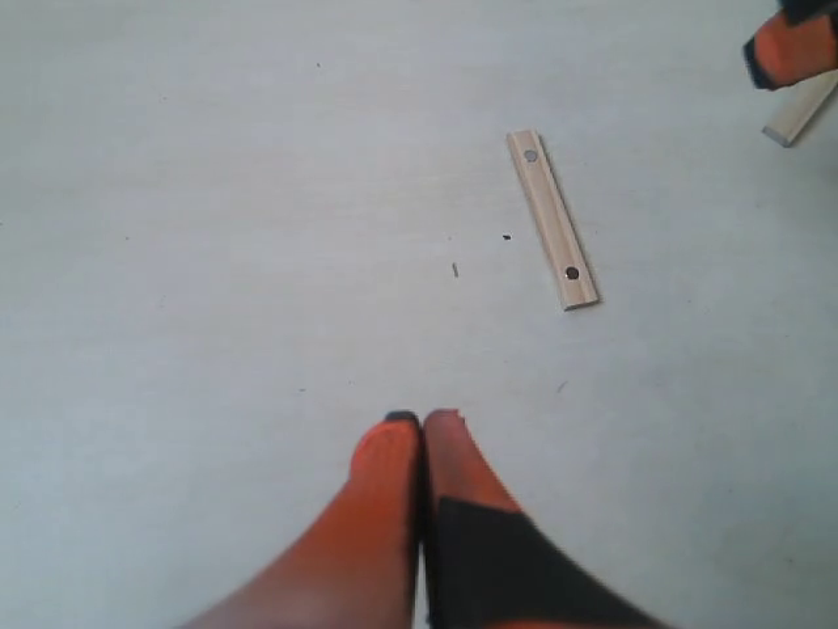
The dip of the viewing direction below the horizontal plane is 70 deg.
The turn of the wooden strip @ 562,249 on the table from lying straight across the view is 77 deg.
